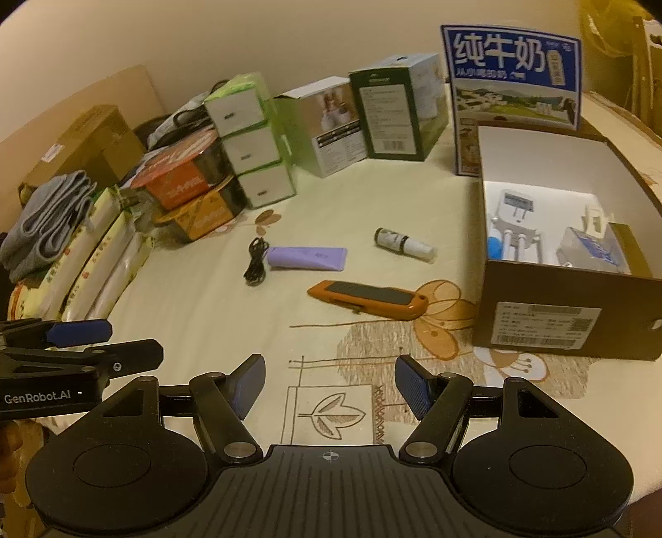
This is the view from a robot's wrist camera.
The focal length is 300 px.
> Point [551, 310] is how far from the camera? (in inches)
8.1
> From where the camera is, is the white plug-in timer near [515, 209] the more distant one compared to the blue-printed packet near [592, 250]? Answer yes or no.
yes
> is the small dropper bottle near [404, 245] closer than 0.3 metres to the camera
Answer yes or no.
no
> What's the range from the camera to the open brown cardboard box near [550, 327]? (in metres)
0.221
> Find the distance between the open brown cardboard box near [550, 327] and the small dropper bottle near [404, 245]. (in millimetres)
216
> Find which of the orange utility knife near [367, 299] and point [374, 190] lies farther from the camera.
point [374, 190]
